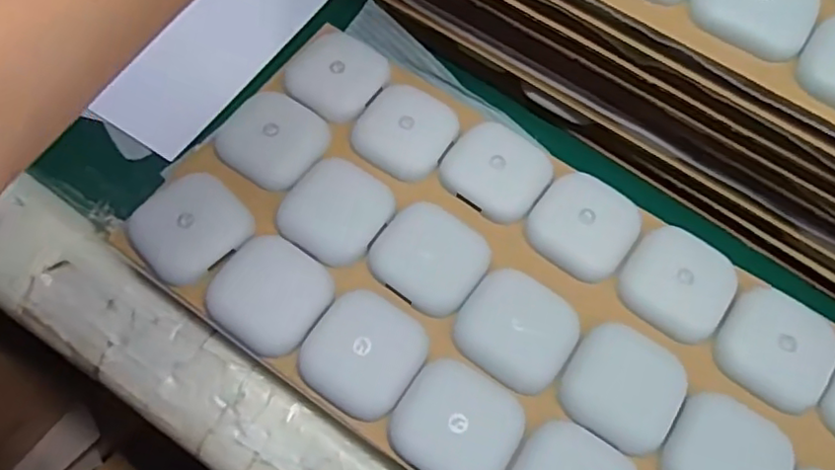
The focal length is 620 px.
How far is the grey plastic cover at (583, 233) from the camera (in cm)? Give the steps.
Opposite edges: (539, 199), (625, 257)
Physical span ~ 6.7 cm
Span in the image = sqrt((625 - 539)**2 + (257 - 199)**2) = 104 px
Distance from the camera = focal length * physical span / span in the image = 620 * 6.7 / 104 = 39.9 cm
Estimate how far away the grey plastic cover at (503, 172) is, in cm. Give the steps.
Opposite edges: (455, 143), (536, 199)
Physical span ~ 6.6 cm
Span in the image = sqrt((536 - 455)**2 + (199 - 143)**2) = 98 px
Distance from the camera = focal length * physical span / span in the image = 620 * 6.6 / 98 = 41.8 cm
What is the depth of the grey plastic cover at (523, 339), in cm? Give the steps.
Opposite edges: (469, 297), (563, 364)
Physical span ~ 6.8 cm
Span in the image = sqrt((563 - 469)**2 + (364 - 297)**2) = 115 px
Distance from the camera = focal length * physical span / span in the image = 620 * 6.8 / 115 = 36.7 cm
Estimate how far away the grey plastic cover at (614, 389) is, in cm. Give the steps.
Opposite edges: (573, 355), (675, 419)
Physical span ~ 6.9 cm
Span in the image = sqrt((675 - 573)**2 + (419 - 355)**2) = 120 px
Distance from the camera = focal length * physical span / span in the image = 620 * 6.9 / 120 = 35.6 cm
